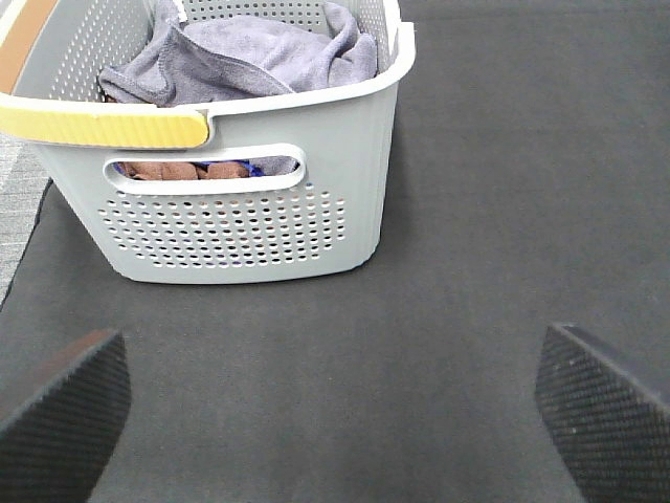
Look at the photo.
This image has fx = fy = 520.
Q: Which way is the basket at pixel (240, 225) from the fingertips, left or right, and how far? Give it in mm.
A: For the basket: 61 mm to the left.
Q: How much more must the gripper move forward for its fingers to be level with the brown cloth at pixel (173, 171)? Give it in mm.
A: It's 327 mm.
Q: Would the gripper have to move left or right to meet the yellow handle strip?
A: Left, no doubt.
